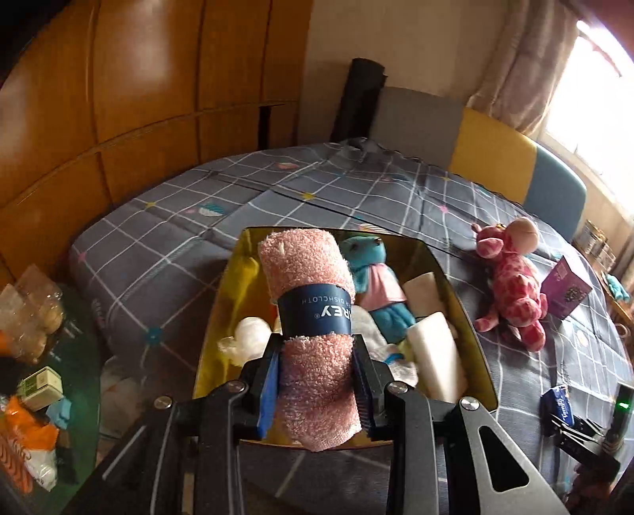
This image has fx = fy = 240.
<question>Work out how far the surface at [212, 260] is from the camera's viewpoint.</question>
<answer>Maybe 343 millimetres.</answer>
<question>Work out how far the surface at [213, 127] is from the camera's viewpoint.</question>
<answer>Maybe 739 millimetres.</answer>
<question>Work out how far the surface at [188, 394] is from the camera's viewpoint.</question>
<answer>Maybe 202 millimetres.</answer>
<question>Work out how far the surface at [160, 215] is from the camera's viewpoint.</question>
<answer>Maybe 424 millimetres.</answer>
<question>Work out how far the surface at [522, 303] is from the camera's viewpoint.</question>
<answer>Maybe 235 millimetres.</answer>
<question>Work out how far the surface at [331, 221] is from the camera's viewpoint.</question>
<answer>Maybe 454 millimetres.</answer>
